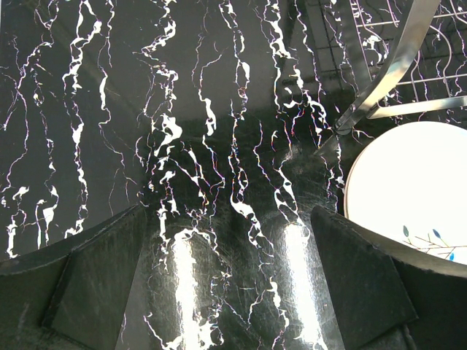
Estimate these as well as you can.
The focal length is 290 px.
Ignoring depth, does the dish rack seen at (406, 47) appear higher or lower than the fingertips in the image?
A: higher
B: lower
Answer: A
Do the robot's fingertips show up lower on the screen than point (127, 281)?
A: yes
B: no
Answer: B
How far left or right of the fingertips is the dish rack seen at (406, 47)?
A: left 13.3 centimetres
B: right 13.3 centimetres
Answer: B
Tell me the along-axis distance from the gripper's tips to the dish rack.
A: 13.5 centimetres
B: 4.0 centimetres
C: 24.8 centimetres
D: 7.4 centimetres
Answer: A
